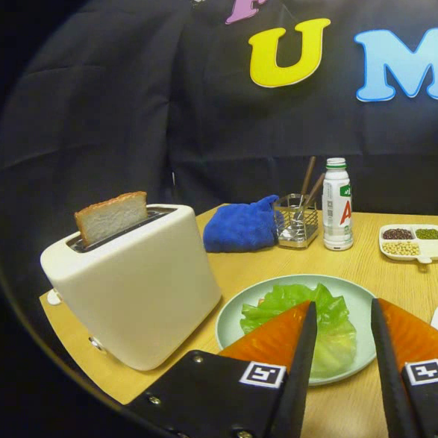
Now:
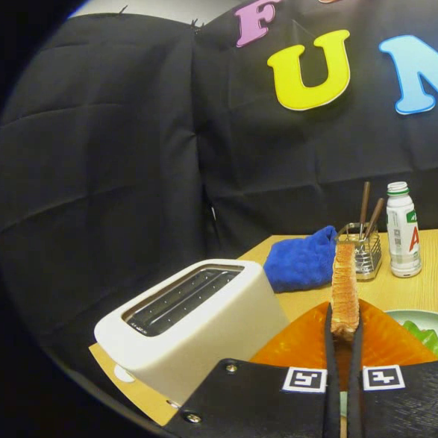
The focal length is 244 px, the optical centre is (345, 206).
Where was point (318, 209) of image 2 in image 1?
[271, 182]
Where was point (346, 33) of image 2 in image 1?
[327, 21]
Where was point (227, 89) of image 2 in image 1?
[207, 62]
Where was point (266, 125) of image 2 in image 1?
[234, 98]
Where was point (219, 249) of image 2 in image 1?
hidden
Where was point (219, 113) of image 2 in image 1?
[195, 83]
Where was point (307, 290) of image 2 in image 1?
[242, 252]
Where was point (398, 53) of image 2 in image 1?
[371, 45]
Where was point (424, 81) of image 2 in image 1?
[388, 73]
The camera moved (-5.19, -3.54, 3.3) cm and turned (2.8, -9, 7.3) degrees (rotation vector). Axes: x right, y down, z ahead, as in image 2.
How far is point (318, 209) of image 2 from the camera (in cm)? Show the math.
In image 1: (271, 182)
Lens distortion: too large to triangulate
Depth by eye ~ 78.6 cm
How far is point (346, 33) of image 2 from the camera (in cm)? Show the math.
In image 1: (327, 21)
Lens distortion: too large to triangulate
Depth by eye ~ 60.4 cm
